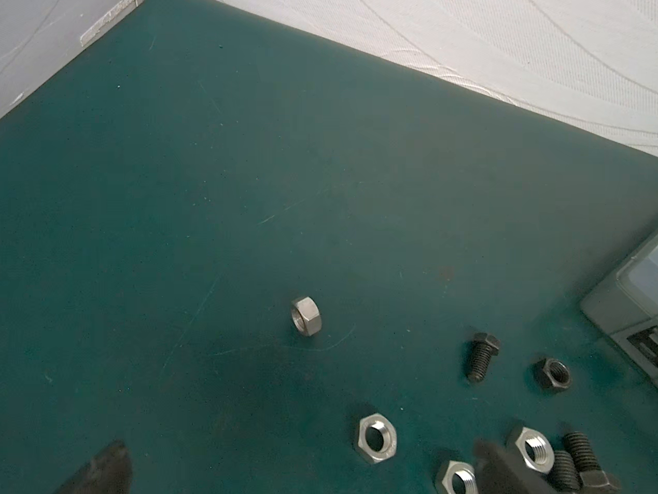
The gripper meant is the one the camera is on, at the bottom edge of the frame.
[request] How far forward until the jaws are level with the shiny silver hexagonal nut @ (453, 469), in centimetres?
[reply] The shiny silver hexagonal nut @ (453, 469): 7.4 cm.
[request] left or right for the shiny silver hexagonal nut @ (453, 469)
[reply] Should be right.
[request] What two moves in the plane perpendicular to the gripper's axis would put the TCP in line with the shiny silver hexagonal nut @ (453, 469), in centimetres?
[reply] Shift 9.3 cm right and 10.9 cm down.
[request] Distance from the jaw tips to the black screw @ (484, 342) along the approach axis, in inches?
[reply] About 5.5 in along the axis.
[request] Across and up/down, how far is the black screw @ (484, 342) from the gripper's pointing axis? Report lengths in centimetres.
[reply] Move the gripper 13.5 cm right and 7.1 cm down.
